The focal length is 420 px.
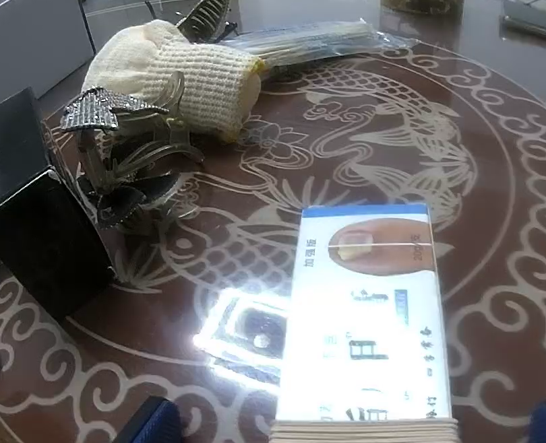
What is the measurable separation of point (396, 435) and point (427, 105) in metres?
0.221

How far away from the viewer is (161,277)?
0.183 m

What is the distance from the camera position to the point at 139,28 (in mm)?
246

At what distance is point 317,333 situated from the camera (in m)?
0.119

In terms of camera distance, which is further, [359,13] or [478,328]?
[359,13]

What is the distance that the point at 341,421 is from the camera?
9.9 centimetres

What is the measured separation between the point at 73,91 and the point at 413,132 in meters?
0.305

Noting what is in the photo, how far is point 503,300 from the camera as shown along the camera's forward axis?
147 mm

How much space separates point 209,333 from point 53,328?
0.081 metres

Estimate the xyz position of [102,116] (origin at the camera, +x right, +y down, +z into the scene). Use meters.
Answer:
(-0.077, -0.048, 0.171)

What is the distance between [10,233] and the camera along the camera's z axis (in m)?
0.135

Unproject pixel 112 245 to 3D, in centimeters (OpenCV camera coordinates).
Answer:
(-8.3, 1.0, 20.3)

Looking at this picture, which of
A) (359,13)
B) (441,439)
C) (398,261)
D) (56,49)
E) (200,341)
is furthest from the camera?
(359,13)

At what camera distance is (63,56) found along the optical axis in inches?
14.43

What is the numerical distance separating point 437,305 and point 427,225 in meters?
0.034

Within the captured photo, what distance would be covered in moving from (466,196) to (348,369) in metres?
0.124

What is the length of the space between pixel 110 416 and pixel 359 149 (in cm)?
18.1

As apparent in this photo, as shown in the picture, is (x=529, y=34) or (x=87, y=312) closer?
(x=87, y=312)

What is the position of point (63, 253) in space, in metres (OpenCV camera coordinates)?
(-0.087, 0.010, 0.156)

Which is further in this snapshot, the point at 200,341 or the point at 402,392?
the point at 200,341

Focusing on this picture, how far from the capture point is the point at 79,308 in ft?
0.583

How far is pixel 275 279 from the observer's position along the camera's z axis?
17.2cm

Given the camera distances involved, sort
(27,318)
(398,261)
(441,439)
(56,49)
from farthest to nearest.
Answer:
1. (56,49)
2. (27,318)
3. (398,261)
4. (441,439)
